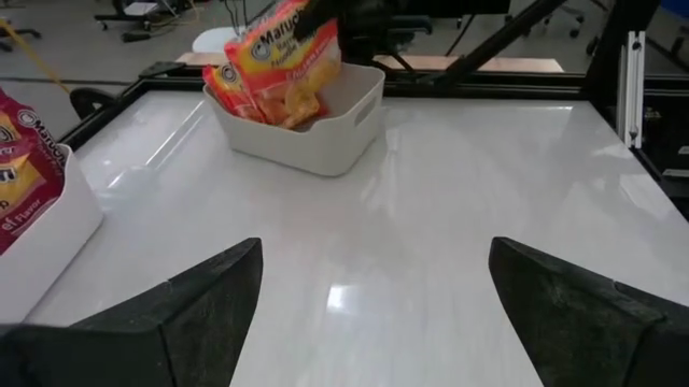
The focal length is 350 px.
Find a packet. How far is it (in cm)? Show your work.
Position in the image: (285, 66)
Edge pixels: (249, 90), (336, 39)
Span in the image = sqrt((336 - 249)^2 + (90 - 39)^2) = 101 px
Physical span: about 11.6 cm
Distance from the camera = focal length * physical span / span in the image = 350 * 11.6 / 101 = 40.2 cm
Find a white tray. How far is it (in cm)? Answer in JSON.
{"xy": [321, 149], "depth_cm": 38.0}
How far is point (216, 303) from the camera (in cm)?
7.6
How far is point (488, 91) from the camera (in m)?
0.538
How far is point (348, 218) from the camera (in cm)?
36.1
